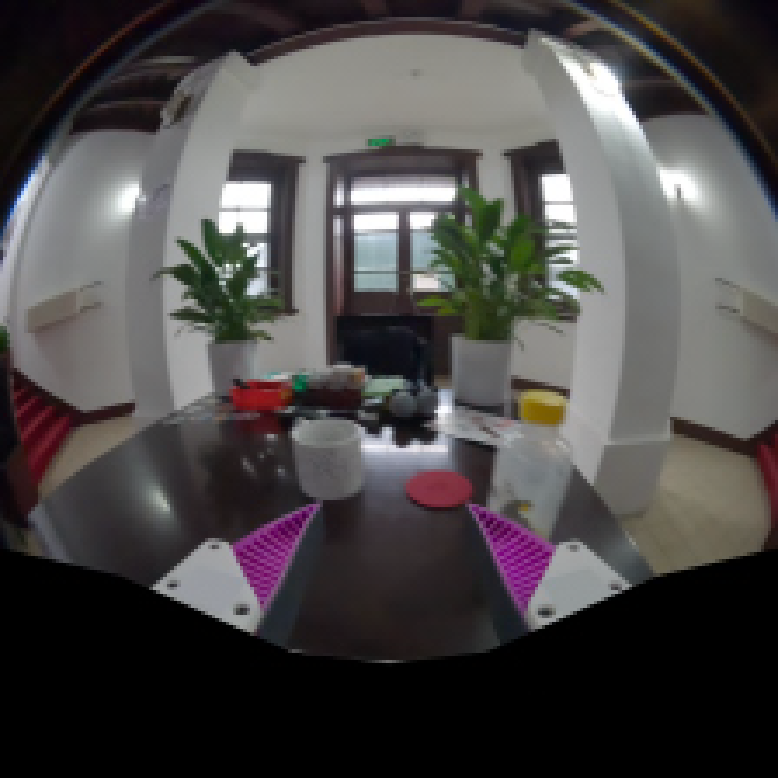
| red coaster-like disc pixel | <439, 491> |
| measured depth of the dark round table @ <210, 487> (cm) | 36.2 |
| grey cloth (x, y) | not in this picture |
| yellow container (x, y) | <543, 408> |
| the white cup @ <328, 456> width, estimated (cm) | 8.2 |
